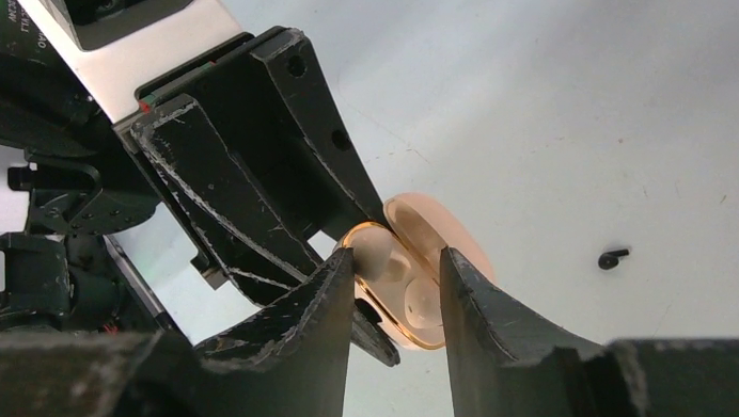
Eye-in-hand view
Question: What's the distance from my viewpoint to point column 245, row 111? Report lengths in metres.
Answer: I'd say 0.178 metres.

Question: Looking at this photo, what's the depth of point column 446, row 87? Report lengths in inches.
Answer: It's 19.8 inches away.

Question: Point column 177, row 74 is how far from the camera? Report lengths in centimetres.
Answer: Approximately 16.6 centimetres.

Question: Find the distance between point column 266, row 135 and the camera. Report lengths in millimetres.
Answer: It's about 189 millimetres away.

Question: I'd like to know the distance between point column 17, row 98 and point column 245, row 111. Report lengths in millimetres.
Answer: Estimated: 95 millimetres.

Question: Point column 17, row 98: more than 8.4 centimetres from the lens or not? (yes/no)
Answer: Yes.

